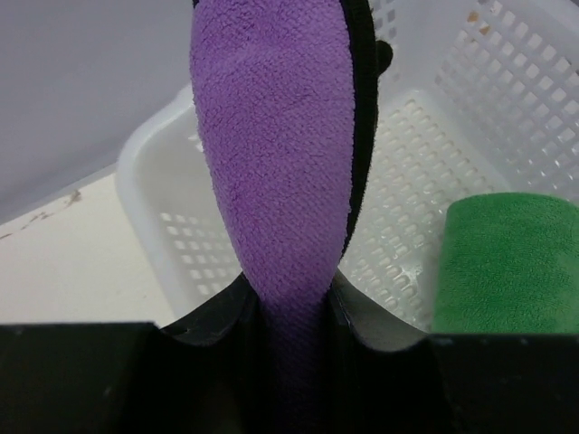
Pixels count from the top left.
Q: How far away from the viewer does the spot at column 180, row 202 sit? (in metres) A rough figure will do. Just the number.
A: 0.23
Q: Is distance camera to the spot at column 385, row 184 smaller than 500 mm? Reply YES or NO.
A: YES
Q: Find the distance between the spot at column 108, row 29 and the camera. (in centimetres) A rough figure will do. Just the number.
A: 22
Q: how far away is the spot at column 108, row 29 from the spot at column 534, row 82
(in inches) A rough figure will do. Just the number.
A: 11
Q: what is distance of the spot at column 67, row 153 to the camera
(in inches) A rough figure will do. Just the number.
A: 12
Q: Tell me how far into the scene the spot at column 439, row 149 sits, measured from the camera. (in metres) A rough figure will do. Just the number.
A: 0.29
